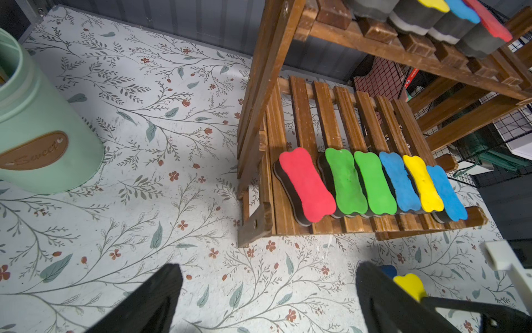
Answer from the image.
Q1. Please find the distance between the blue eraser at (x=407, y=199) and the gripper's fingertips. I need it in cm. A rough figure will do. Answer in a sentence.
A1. The Euclidean distance from the gripper fingertips to the blue eraser at (x=407, y=199) is 20 centimetres.

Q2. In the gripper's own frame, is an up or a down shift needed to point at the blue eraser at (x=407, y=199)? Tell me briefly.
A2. The gripper should go down.

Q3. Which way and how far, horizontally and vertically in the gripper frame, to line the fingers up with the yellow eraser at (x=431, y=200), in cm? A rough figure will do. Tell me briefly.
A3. Shift 20 centimetres right and 5 centimetres down.

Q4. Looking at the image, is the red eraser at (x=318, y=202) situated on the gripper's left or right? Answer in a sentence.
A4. To reach the red eraser at (x=318, y=202), the hand has to go right.

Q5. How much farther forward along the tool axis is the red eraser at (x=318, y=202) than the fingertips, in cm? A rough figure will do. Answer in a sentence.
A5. Projected onto the approach axis, the distance from the fingertips to the red eraser at (x=318, y=202) comes to 8 centimetres.

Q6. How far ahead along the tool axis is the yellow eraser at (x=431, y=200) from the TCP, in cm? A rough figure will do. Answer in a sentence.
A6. The yellow eraser at (x=431, y=200) lies ahead of the gripper tips, along the gripper axis, by 12 centimetres.

